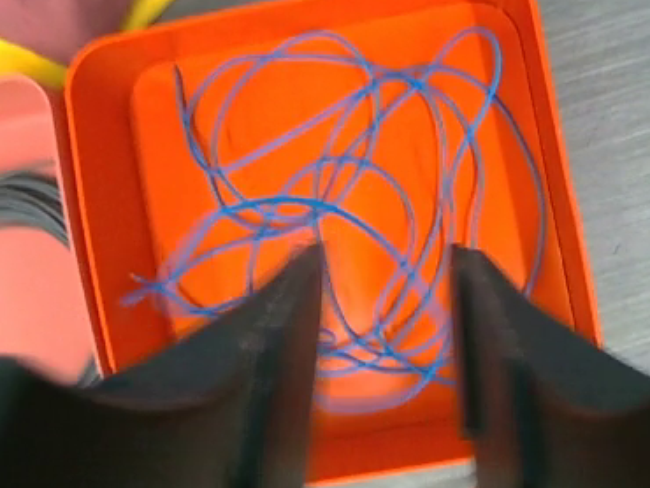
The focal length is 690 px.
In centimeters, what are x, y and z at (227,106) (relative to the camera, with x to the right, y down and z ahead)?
(-4.4, -6.3, 31.6)

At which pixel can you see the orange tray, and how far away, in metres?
(122, 167), 0.308 metres

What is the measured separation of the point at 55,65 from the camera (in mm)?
317

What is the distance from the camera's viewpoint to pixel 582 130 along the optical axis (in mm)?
295

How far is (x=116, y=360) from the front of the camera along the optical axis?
0.276 m

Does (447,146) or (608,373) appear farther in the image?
(447,146)

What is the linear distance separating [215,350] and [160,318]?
0.240 m

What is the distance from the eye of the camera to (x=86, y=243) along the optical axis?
27.4 centimetres

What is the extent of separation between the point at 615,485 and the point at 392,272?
26.0 centimetres

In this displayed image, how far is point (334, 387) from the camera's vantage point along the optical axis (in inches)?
12.47

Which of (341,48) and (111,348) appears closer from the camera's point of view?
(111,348)

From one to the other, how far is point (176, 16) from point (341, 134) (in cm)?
9.5

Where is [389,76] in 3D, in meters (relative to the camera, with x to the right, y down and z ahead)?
(0.029, -0.075, 0.302)

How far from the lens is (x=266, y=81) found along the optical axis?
31.2 centimetres

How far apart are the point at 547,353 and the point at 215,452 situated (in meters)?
0.043

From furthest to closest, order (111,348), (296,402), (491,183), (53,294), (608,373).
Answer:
1. (53,294)
2. (491,183)
3. (111,348)
4. (296,402)
5. (608,373)

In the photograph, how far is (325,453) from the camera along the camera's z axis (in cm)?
29.7

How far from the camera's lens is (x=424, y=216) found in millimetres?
306
